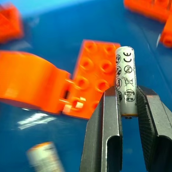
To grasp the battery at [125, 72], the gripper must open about 1.4cm.
